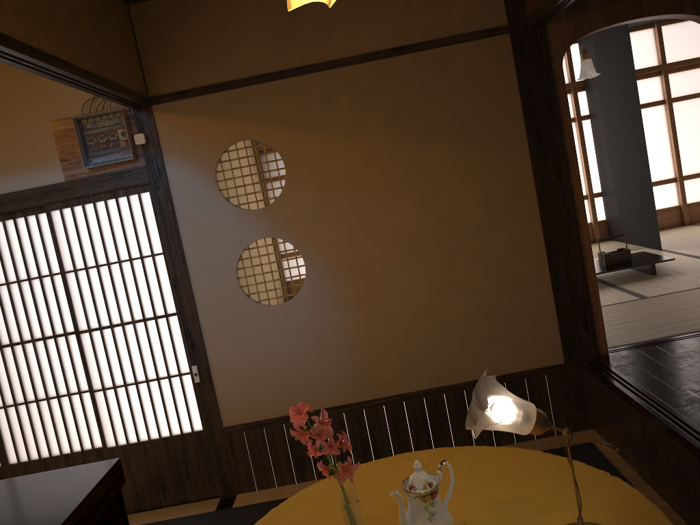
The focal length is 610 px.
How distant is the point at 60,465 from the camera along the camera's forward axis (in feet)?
12.6

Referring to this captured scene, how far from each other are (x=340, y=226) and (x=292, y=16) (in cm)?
126

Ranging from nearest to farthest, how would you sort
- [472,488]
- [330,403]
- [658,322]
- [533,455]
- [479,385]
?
[472,488] → [533,455] → [330,403] → [658,322] → [479,385]

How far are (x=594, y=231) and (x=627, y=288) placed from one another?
2.75m

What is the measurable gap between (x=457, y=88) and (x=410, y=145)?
43 centimetres

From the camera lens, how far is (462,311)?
145 inches

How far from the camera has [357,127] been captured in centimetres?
358

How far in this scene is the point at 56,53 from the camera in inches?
97.8

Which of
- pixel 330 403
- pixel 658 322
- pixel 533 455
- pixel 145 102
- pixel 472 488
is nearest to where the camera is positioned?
pixel 472 488

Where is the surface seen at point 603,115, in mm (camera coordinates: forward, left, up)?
(7319, -3059, 1567)

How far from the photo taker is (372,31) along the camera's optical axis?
3.53 metres

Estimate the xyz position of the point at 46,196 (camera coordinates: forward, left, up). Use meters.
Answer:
(3.63, 1.82, 0.29)

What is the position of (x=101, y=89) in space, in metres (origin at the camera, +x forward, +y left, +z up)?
(2.94, 1.21, 0.76)

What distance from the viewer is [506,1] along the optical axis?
11.5 feet

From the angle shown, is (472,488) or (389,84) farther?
(389,84)

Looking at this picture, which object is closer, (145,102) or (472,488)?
(472,488)

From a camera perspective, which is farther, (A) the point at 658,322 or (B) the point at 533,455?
(A) the point at 658,322

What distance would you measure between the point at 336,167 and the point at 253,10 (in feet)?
3.36

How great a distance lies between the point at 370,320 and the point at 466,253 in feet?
2.32

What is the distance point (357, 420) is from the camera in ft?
12.3

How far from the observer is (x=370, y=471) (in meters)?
2.25

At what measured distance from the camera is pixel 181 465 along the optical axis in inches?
150

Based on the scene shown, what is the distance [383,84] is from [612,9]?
4.55ft
